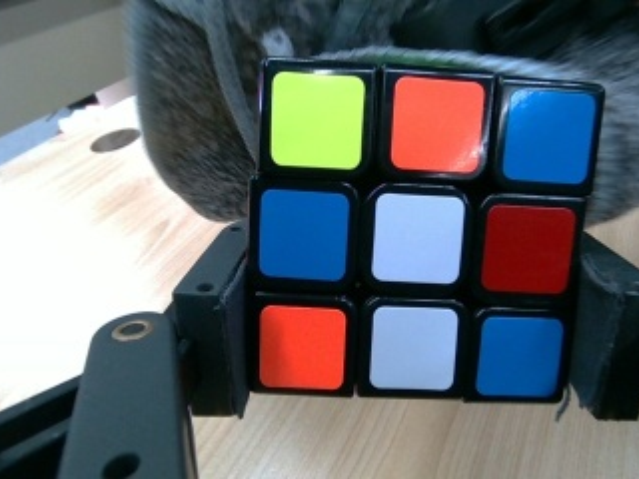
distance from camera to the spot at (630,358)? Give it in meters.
0.069 m.
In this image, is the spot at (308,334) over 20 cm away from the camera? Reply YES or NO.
NO.
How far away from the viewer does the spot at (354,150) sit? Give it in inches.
3.1 in.
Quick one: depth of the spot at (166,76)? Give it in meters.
0.123 m.
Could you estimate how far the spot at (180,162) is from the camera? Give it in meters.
0.137 m.
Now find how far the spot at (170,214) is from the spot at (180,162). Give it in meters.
0.206 m.
